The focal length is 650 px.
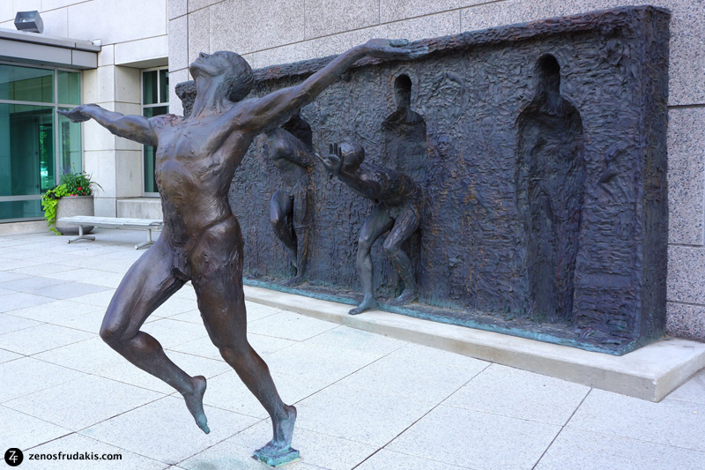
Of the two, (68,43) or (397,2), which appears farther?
(68,43)

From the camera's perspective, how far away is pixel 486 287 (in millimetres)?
5648

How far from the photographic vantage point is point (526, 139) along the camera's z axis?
18.0ft

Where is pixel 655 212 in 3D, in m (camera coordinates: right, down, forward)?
(2.36, -0.17, 5.06)

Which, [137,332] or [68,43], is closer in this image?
[137,332]

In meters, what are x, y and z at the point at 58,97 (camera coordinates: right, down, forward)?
(-7.01, -3.28, 15.45)

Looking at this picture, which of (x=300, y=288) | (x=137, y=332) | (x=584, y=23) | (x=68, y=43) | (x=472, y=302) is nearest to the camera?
(x=137, y=332)

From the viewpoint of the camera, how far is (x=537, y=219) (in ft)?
18.3

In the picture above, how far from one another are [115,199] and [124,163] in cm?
92

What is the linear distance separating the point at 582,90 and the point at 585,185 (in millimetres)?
737

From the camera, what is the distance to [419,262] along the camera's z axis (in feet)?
20.4

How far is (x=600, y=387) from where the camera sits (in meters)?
4.52

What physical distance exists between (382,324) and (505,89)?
2.29m

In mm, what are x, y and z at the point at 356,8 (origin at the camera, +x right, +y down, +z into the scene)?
(46, -2653, 7586)

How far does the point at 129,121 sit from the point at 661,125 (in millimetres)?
4001

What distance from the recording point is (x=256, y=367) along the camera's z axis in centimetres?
335

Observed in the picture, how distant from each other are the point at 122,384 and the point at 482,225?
316 centimetres

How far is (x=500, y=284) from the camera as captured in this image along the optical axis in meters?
5.56

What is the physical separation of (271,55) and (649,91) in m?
5.18

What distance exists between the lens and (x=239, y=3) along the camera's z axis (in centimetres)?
904

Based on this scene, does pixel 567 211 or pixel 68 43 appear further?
pixel 68 43

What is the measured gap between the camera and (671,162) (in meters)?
5.27

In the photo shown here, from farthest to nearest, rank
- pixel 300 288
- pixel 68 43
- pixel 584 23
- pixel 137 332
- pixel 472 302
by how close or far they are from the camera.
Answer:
1. pixel 68 43
2. pixel 300 288
3. pixel 472 302
4. pixel 584 23
5. pixel 137 332
